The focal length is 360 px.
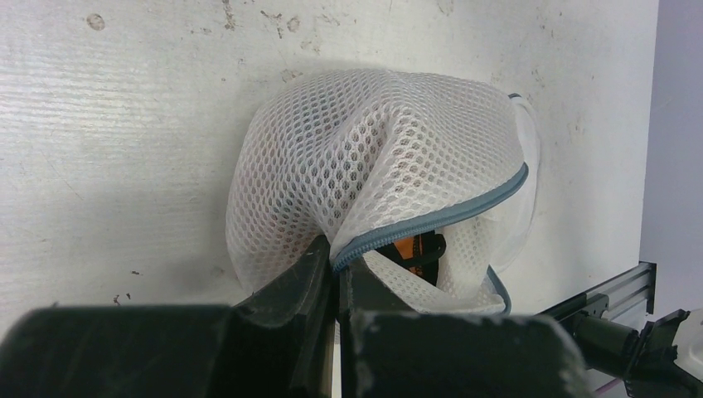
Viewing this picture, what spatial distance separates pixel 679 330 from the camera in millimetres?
354

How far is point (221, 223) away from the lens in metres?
0.198

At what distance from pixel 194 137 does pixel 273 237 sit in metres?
0.076

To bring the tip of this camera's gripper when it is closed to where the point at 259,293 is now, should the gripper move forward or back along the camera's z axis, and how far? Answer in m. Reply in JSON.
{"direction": "back", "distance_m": 0.063}

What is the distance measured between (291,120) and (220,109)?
62 millimetres

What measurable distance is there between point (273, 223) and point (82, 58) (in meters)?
0.113

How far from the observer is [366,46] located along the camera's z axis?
24.5 cm

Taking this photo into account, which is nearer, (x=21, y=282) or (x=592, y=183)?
(x=21, y=282)

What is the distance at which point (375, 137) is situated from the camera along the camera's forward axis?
127 mm

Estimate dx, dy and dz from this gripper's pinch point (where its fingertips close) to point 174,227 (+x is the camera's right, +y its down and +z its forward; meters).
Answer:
(-0.085, -0.004, 0.035)

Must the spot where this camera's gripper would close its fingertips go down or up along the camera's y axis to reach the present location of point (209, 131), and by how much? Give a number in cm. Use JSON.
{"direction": "up", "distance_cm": 5.5}

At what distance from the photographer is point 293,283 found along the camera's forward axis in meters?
0.093

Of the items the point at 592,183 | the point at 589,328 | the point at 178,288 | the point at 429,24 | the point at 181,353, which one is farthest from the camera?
the point at 592,183

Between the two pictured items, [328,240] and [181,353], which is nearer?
[181,353]

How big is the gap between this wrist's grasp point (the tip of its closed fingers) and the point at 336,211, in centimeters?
2.5

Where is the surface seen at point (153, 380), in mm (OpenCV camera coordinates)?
(-16, 15, 30)

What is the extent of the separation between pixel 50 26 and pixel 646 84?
72.7 centimetres

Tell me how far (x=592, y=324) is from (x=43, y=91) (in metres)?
0.556

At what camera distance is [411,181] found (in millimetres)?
120

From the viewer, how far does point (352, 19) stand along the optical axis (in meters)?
0.236

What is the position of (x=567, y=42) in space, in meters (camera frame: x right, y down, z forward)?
(0.248, -0.183, 0.403)

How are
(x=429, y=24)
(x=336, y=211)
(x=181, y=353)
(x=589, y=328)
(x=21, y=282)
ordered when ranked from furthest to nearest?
(x=589, y=328) → (x=429, y=24) → (x=21, y=282) → (x=336, y=211) → (x=181, y=353)

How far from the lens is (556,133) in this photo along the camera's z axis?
1.329 ft

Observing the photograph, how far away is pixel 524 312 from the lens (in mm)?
399

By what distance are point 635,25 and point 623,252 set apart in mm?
337

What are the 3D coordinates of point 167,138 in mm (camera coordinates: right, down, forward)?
(-91, -32, 179)

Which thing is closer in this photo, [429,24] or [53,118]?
[53,118]
